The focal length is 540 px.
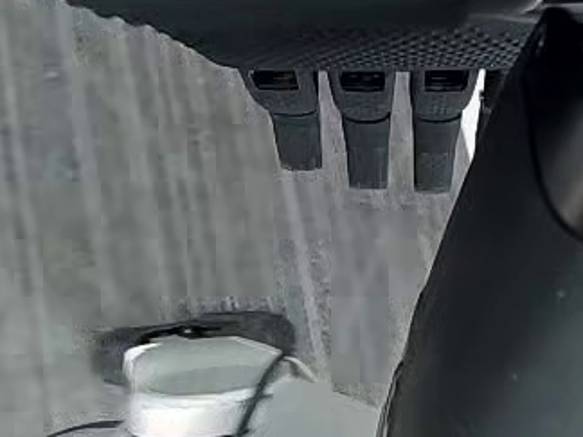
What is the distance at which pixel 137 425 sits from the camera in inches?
12.11

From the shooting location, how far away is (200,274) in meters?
0.609

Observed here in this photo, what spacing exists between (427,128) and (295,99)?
4.2 centimetres

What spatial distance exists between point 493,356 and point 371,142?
0.120 meters

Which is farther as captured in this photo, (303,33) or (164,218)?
(164,218)

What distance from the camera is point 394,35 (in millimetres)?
88

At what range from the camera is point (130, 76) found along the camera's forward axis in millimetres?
614

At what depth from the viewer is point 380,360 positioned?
0.646m

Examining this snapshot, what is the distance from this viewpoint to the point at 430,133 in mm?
161

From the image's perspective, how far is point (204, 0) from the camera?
6.2cm

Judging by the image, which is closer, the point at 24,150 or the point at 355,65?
the point at 355,65

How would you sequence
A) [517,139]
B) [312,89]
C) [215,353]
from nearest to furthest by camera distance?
[517,139], [312,89], [215,353]

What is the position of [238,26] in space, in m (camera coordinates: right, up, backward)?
(-0.006, 0.024, -0.069)

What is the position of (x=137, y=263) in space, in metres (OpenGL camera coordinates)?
(-0.148, -0.043, -0.597)

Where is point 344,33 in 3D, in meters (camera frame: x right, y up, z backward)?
(0.009, 0.031, -0.090)

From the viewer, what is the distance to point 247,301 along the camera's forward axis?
0.616m

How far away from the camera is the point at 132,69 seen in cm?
61.5

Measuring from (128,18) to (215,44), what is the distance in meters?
0.025

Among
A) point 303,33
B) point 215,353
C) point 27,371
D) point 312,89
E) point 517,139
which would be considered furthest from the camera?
point 27,371

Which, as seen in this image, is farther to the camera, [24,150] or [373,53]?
[24,150]

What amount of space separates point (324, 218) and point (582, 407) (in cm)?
59.1

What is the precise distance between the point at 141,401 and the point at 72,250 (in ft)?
1.018

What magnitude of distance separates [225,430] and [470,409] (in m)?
0.248
